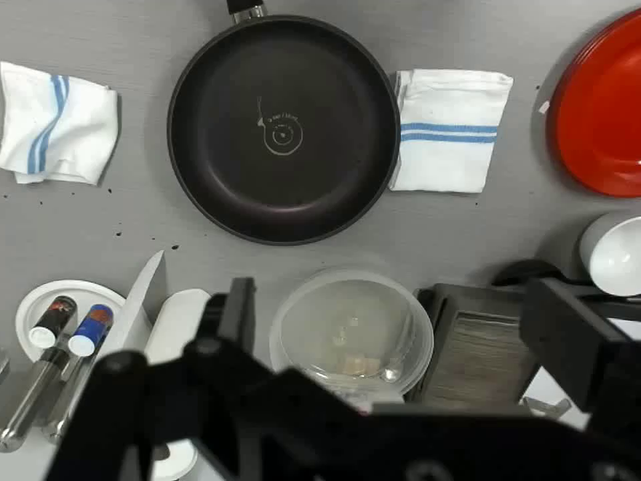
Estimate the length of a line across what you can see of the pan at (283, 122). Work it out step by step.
Real size ~ 30.1 cm
Opposite edges: (180, 78), (387, 182)
Apparent size = sqrt((387 - 180)**2 + (182 - 78)**2) = 232 px
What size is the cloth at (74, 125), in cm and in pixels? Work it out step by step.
Real size ~ 14.9 cm
Opposite edges: (4, 122), (118, 127)
Apparent size = sqrt((118 - 4)**2 + (127 - 122)**2) = 114 px
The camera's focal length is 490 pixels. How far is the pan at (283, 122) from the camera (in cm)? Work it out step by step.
Distance = focal length * real size / apparent size = 490 * 30.1 / 232 = 63.6 cm
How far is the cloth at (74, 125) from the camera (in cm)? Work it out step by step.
Distance = focal length * real size / apparent size = 490 * 14.9 / 114 = 64.0 cm
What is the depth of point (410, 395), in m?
0.79
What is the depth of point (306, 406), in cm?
9.0
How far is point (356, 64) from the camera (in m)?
0.62
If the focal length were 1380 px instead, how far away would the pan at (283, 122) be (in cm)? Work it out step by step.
Distance = focal length * real size / apparent size = 1380 * 30.1 / 232 = 179.0 cm
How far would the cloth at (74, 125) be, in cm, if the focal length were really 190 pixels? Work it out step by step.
Distance = focal length * real size / apparent size = 190 * 14.9 / 114 = 24.8 cm
